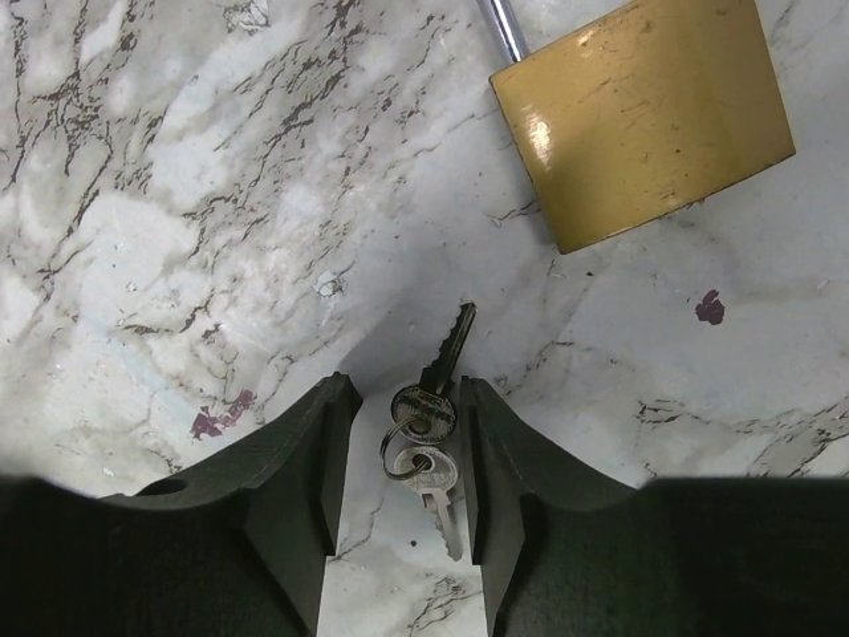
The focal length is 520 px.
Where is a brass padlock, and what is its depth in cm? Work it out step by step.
Position in the image: (650, 109)
Edges: (511, 129), (769, 58)
Apparent span = √((769 − 511)² + (129 − 58)²) = 268 px
Actual span ≈ 5.6 cm
Depth = focal length × actual span ÷ apparent span = 520 × 5.6 ÷ 268 = 10.9 cm
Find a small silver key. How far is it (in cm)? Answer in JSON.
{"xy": [438, 478], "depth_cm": 15.7}
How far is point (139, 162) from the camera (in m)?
0.138
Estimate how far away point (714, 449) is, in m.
0.154
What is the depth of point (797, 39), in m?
0.121
